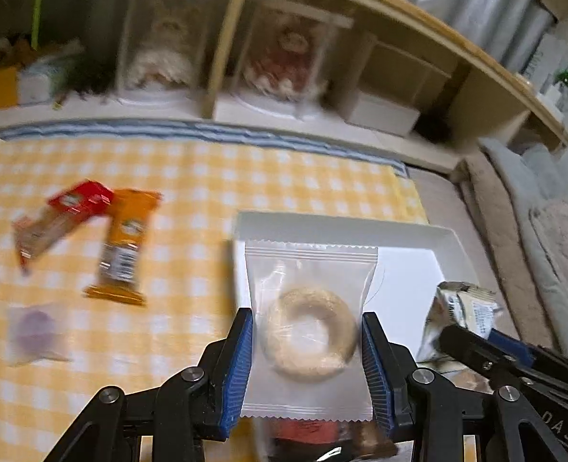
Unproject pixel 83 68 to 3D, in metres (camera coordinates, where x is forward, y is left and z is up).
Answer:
(0.448, 0.415, 0.332)

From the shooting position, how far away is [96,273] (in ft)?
0.803

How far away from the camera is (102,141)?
0.336 meters

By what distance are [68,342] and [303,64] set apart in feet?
1.713

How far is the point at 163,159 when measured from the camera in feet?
1.151

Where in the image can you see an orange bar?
(125, 244)

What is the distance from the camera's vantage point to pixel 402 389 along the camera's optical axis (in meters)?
0.067

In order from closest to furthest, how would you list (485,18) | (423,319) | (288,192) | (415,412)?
(415,412) → (423,319) → (288,192) → (485,18)

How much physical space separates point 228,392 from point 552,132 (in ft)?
3.325

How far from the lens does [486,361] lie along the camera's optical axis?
0.372 ft

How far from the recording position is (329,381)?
9.9 centimetres

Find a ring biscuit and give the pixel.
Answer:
[310,330]

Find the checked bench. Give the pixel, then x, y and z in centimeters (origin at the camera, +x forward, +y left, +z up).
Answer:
(192, 177), at (34.8, 11.0, 6.4)

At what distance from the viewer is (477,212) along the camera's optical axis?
53.3cm

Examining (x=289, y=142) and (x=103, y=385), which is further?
(x=289, y=142)

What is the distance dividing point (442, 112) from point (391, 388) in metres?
0.897

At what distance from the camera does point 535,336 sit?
368 mm

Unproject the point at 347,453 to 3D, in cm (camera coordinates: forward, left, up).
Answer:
(19.2, -4.8, -17.8)

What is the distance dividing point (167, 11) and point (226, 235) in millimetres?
370

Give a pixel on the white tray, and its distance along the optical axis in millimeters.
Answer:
[406, 234], 375 millimeters
